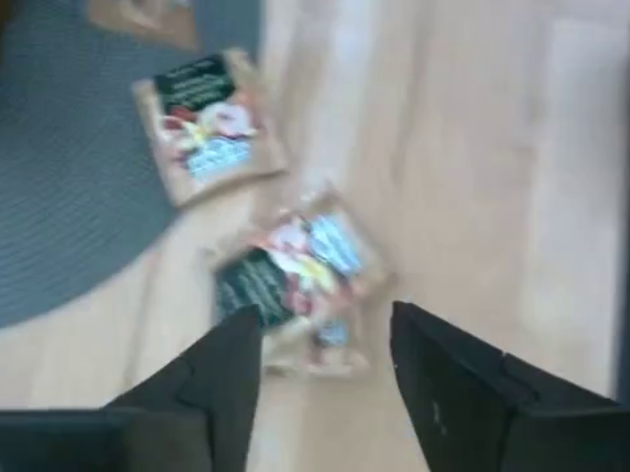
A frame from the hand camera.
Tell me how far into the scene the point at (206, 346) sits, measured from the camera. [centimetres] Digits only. 7.8
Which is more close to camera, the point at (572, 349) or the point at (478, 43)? point at (572, 349)
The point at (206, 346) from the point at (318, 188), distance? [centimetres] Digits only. 15.3
